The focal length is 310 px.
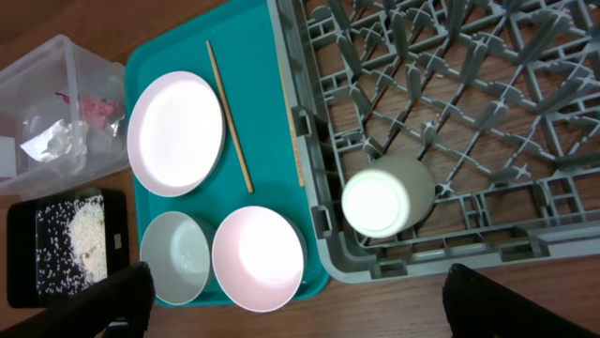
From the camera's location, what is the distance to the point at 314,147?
29.6 cm

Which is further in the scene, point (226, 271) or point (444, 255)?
point (226, 271)

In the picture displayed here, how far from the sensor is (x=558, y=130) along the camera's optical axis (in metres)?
0.28

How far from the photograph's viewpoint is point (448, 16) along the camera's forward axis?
291 millimetres

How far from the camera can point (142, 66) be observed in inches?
20.21

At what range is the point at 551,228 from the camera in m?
0.24

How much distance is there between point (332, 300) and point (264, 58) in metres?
0.33

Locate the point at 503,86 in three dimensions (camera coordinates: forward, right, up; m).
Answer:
(0.284, 0.195, 0.076)

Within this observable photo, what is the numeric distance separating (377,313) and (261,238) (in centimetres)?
16.2

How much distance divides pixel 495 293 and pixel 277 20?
0.980ft

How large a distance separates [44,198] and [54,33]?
34.6 cm

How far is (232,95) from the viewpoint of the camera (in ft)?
1.43

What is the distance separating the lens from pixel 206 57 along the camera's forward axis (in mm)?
460

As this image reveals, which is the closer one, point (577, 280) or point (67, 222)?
point (577, 280)

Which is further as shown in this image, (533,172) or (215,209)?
(215,209)

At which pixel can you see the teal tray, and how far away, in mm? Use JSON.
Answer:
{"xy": [169, 56], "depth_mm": 491}

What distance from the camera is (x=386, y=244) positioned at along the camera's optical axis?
328mm

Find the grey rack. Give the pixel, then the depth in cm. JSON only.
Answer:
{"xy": [470, 94], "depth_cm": 32.0}

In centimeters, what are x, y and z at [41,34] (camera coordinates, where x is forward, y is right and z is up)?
(64.5, -54.7, 28.5)
